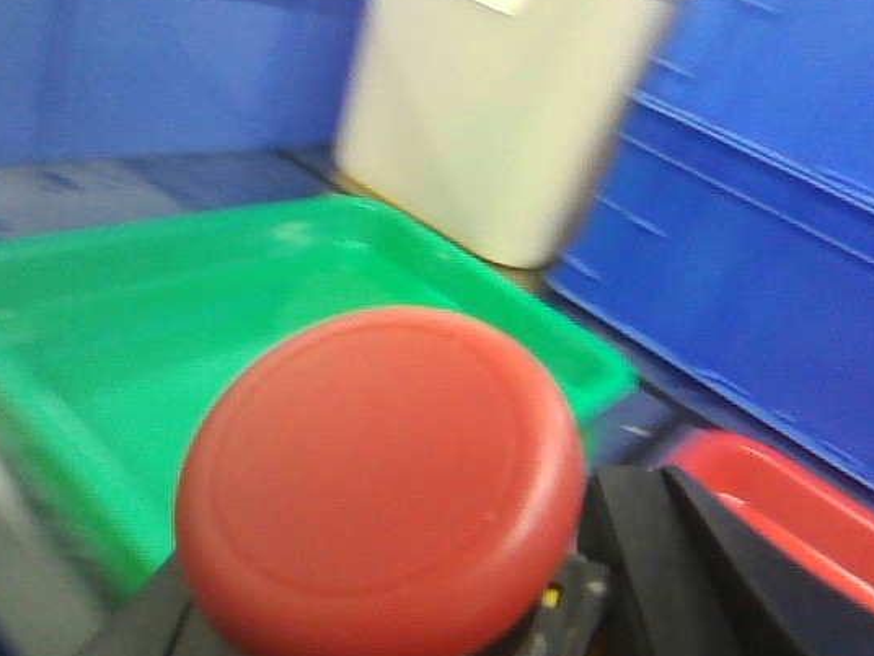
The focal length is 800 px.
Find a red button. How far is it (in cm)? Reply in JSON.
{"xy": [382, 483], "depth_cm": 7.6}
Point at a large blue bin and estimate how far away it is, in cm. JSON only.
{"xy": [70, 54], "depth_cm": 52.7}
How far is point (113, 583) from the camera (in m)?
0.291
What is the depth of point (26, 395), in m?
0.324
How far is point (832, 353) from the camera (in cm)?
52.6
